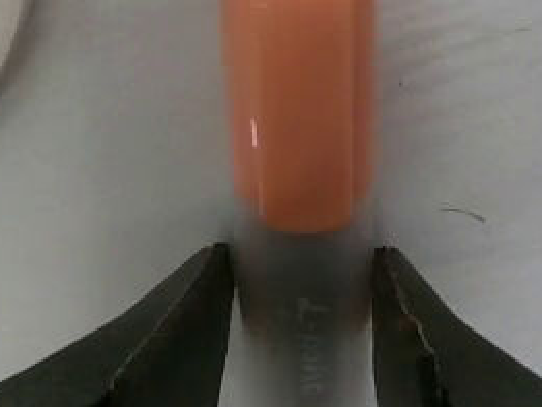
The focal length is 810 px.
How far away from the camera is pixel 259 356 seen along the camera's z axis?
0.152m

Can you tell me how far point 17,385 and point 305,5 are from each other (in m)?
0.063

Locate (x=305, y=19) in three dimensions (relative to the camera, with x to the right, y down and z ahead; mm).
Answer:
(5, -27, 116)

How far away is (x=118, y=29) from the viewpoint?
130 mm

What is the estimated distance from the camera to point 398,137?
0.141 meters

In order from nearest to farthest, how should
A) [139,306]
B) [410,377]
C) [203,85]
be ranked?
[410,377], [139,306], [203,85]

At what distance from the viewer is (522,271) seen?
15.6cm

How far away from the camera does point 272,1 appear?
0.377 feet

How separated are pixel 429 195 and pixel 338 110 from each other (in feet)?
0.109

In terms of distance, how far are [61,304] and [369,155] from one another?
0.065 meters

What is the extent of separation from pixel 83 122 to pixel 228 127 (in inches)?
0.95

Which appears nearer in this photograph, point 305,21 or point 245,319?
point 305,21

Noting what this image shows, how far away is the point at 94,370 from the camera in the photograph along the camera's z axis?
0.295ft

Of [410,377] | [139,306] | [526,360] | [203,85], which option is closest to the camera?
[410,377]

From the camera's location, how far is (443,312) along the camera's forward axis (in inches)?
4.29

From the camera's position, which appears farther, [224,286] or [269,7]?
[224,286]

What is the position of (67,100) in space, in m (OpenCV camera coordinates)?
(-0.033, -0.017, 0.135)

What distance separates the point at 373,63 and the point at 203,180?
0.038 metres

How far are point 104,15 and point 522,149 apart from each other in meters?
0.076

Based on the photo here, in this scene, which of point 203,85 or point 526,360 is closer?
point 203,85

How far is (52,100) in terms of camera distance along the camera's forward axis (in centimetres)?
13.5

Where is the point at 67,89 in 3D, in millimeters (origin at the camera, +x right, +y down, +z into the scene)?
(-33, -19, 135)

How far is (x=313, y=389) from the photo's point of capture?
0.154 m
